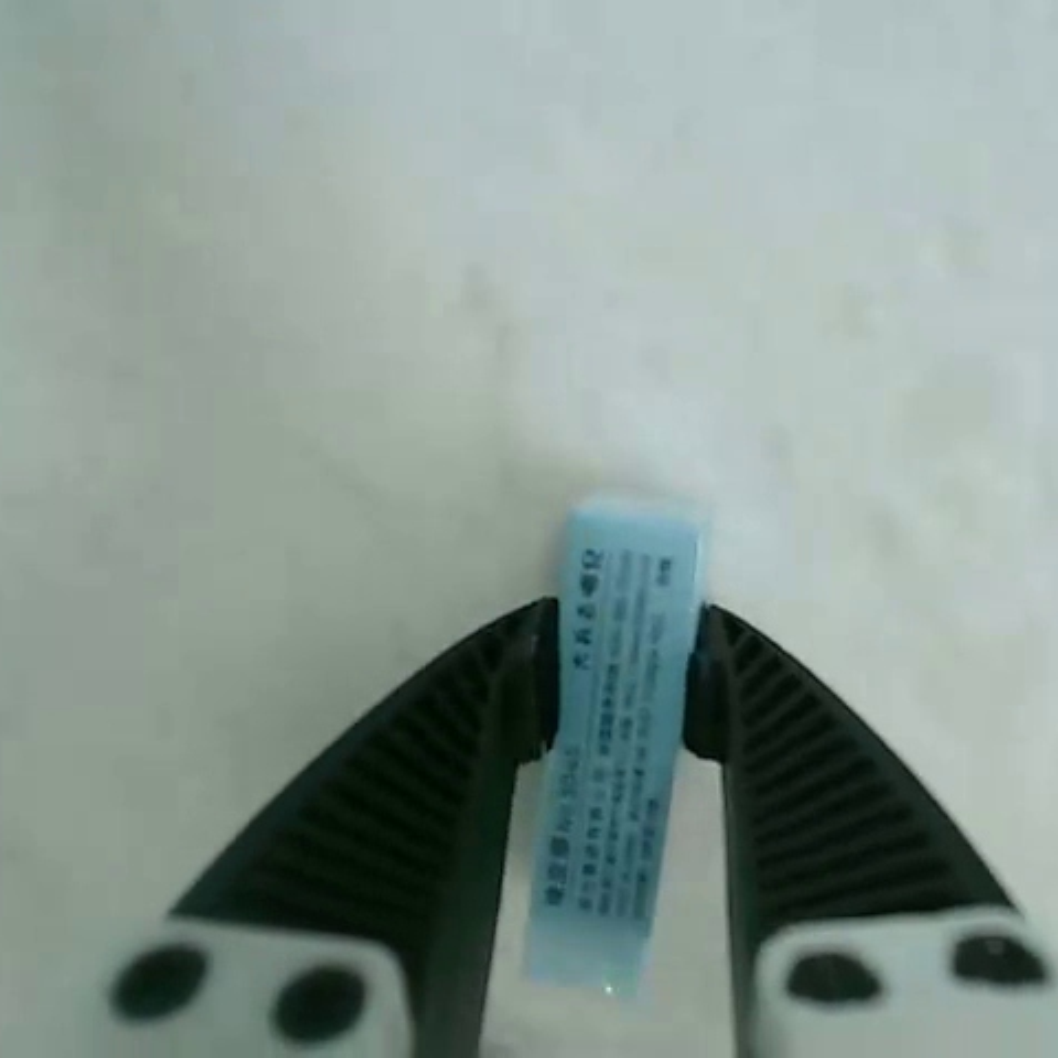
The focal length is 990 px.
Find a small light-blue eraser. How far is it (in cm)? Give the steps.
Position in the image: (633, 578)
Edge pixels: (595, 987), (637, 506)
Span in the image = √((637 − 595)² + (987 − 506)²) = 483 px
Physical span ≈ 6.8 cm
Depth = focal length × physical span / span in the image = 990 × 6.8 / 483 = 13.9 cm
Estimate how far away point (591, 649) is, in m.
0.132
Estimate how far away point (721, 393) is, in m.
0.144
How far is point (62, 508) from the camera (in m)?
0.157
